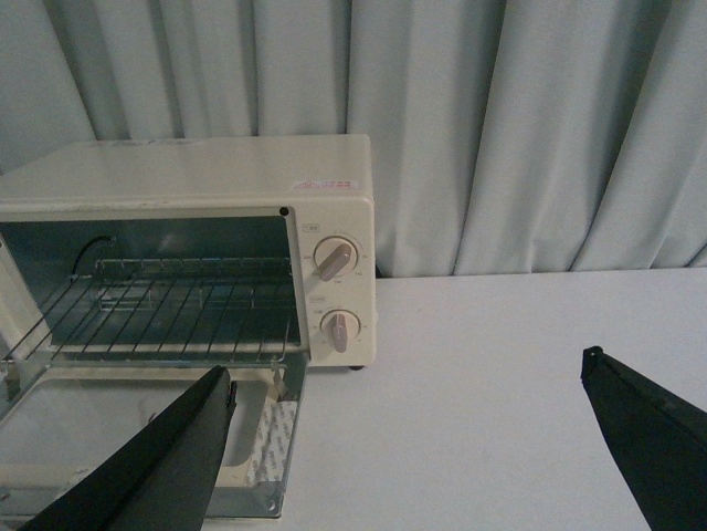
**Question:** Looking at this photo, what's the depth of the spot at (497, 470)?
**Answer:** 363 mm

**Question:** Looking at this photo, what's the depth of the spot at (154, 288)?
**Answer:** 515 mm

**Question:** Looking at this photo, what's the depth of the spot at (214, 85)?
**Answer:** 482 mm

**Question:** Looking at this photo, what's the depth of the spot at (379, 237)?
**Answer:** 579 mm

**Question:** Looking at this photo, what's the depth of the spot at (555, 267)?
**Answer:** 614 mm

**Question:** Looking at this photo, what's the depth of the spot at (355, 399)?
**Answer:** 429 mm

